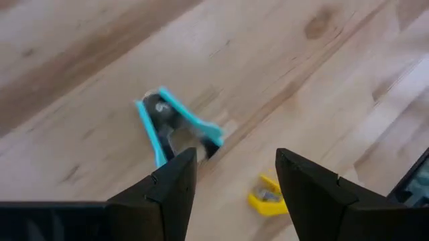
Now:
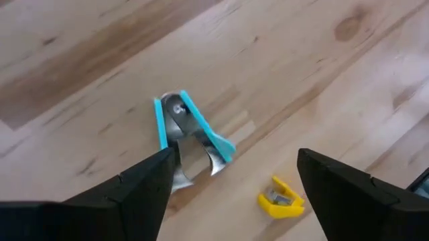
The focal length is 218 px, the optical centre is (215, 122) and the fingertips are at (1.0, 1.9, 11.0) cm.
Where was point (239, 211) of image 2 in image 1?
[231, 210]
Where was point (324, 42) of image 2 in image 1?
[294, 41]
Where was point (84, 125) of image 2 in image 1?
[68, 131]
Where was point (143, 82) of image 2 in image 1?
[123, 86]
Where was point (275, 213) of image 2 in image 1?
[265, 210]
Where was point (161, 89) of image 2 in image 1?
[141, 91]
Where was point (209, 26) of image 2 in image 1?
[184, 31]
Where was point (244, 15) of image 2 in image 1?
[216, 20]
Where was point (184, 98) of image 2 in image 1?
[164, 97]
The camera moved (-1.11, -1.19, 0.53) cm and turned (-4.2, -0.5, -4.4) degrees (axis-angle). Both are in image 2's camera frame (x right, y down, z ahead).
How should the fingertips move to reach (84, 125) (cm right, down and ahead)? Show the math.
In image 1: (68, 131)
Lens distortion: small
Corrected for the turn = (68, 131) rotated by (4.2, 0.5, 4.4) degrees = (71, 104)
Disparity in y = 104 - 125 = -21 px
Pixels from centre = 104 - 122 = -18 px
Depth = (focal length * move down - pixels from centre * move ahead) / disparity = (218 * (-1.19) - (-18) * 0.53) / (-21) = (-259.42 - (-9.54)) / (-21) = -249.88 / (-21) = 11.9 cm
Right of the camera = (x - centre x) * depth / focal length = (84 - 215) * 11.9 / 218 = -7.2 cm
Down from the camera = (y - centre y) * depth / focal length = (125 - 122) * 11.9 / 218 = 0.2 cm
Offset = (right, down, depth) - fingertips = (-7.2, 0.2, 11.9) - (1.0, 1.9, 11.0) = (-8.2, -1.7, 0.9) cm
Between the fingers? no
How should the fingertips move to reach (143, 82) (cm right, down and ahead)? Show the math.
In image 1: (123, 86)
Lens distortion: small
Corrected for the turn = (123, 86) rotated by (4.2, 0.5, 4.4) degrees = (127, 63)
Disparity in y = 63 - 82 = -19 px
Pixels from centre = 63 - 122 = -59 px
Depth = (focal length * move down - pixels from centre * move ahead) / disparity = (218 * (-1.19) - (-59) * 0.53) / (-19) = (-259.42 - (-31.27)) / (-19) = -228.15 / (-19) = 12.0 cm
Right of the camera = (x - centre x) * depth / focal length = (143 - 215) * 12.0 / 218 = -4.0 cm
Down from the camera = (y - centre y) * depth / focal length = (82 - 122) * 12.0 / 218 = -2.2 cm
Offset = (right, down, depth) - fingertips = (-4.0, -2.2, 12.0) - (1.0, 1.9, 11.0) = (-5.0, -4.1, 1.0) cm
Between the fingers? no
